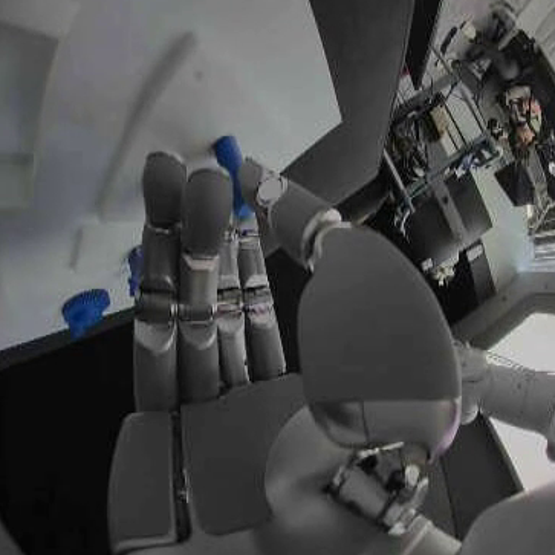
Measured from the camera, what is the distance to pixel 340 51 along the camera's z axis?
0.10 meters

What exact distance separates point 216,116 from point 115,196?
76mm

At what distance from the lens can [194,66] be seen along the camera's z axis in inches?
2.72

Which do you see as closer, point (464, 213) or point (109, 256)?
point (109, 256)

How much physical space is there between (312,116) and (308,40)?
7.0 centimetres

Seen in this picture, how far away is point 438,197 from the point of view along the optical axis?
0.85m

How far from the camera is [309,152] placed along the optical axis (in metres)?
0.21

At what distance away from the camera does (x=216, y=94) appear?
0.291 feet

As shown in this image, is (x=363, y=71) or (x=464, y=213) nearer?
(x=363, y=71)

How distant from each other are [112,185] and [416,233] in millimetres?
1303

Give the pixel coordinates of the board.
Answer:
(107, 46)

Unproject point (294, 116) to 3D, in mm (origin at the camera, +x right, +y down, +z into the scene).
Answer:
(13, -101, 141)

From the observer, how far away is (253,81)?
9.5cm

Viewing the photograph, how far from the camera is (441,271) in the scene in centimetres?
163.8

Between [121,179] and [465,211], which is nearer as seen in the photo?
[121,179]

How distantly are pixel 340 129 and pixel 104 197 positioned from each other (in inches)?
8.85

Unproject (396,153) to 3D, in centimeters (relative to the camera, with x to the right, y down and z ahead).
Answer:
(68.3, -55.9, 96.3)

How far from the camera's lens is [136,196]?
0.12m
